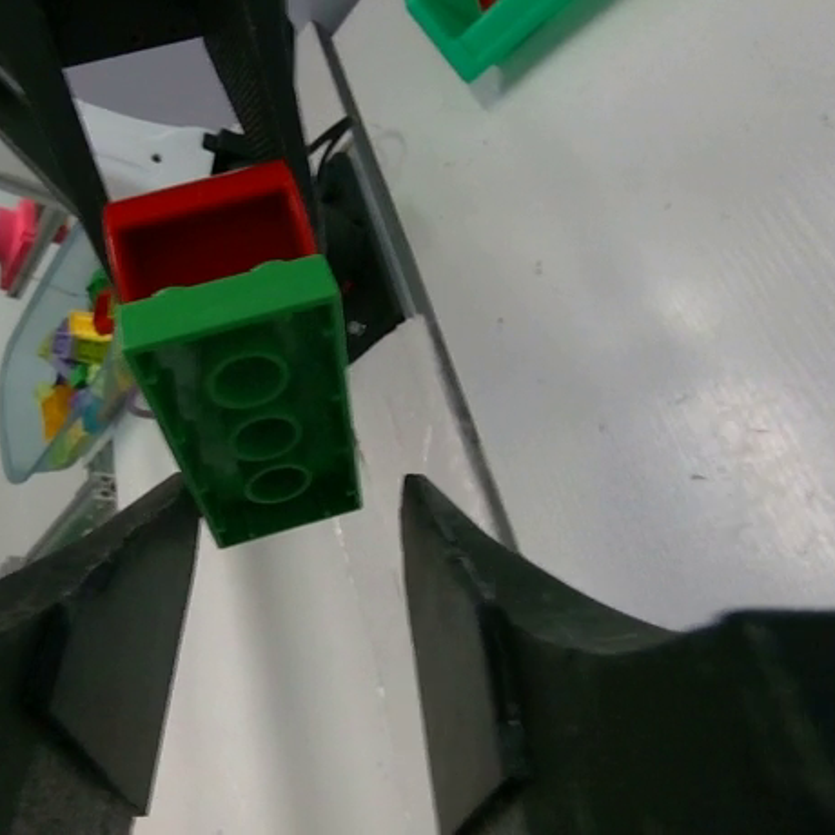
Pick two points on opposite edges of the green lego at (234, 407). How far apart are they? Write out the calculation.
True span ≈ 3.0 cm
Edge pixels: (162, 427), (345, 378)
Span in the image = √((345 - 162)² + (427 - 378)²) = 189 px
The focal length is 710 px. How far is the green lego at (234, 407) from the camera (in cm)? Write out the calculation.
Depth = focal length × true span / span in the image = 710 × 3.0 / 189 = 11.3 cm
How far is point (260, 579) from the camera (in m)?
0.620
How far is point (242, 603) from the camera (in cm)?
63.3
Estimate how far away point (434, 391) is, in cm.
49.1
